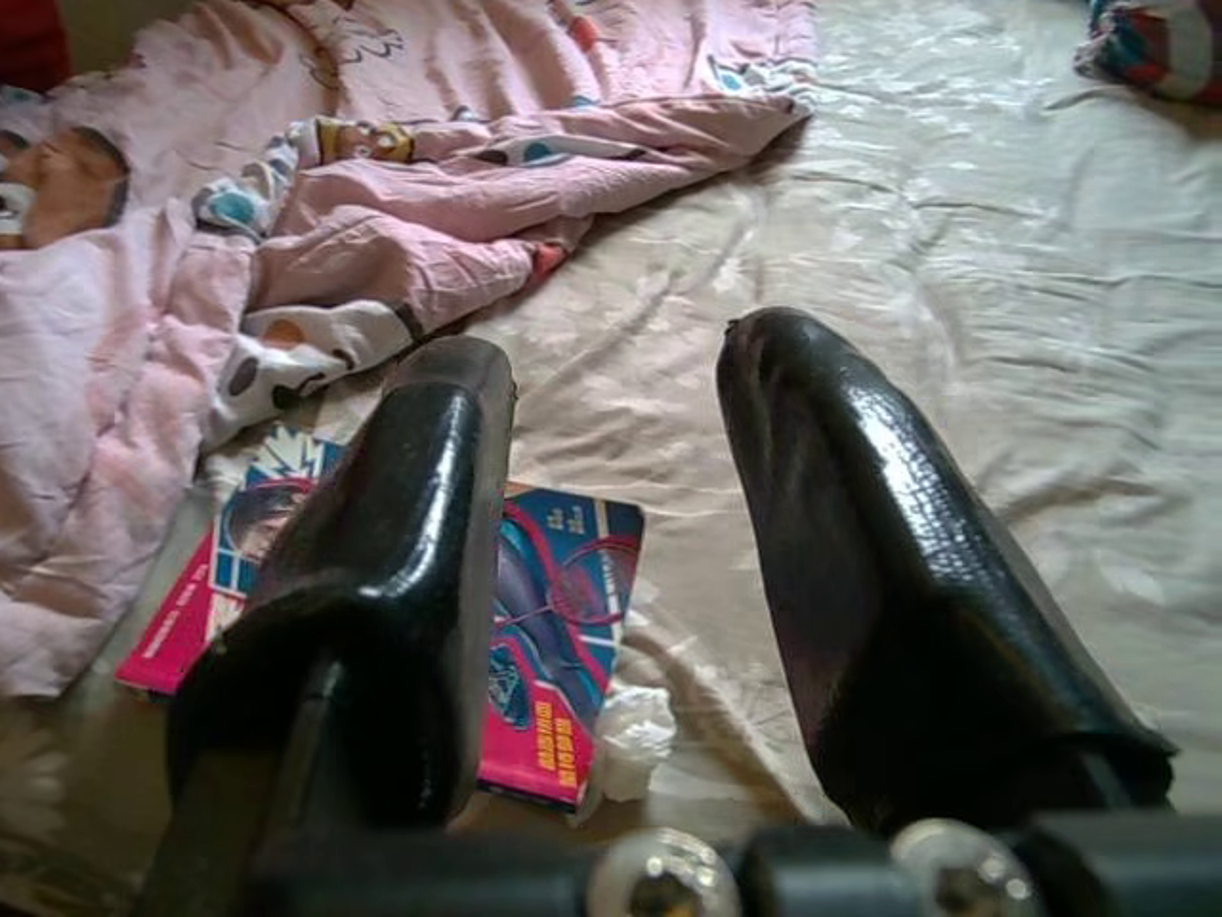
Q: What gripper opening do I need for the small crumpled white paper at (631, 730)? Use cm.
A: It measures about 3.1 cm.
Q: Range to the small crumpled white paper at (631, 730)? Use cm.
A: 31.0 cm from the camera.
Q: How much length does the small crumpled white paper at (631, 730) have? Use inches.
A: around 1.7 in
